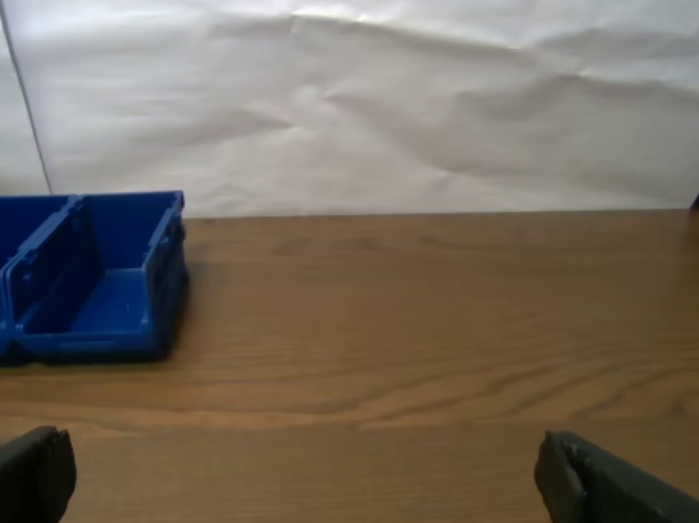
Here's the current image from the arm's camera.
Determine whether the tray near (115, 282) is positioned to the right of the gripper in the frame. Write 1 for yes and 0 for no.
0
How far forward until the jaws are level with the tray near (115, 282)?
34.0 cm
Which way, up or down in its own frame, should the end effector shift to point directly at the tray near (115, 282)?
down
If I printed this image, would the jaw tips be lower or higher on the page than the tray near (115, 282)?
lower
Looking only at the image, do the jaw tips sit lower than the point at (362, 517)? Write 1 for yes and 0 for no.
0
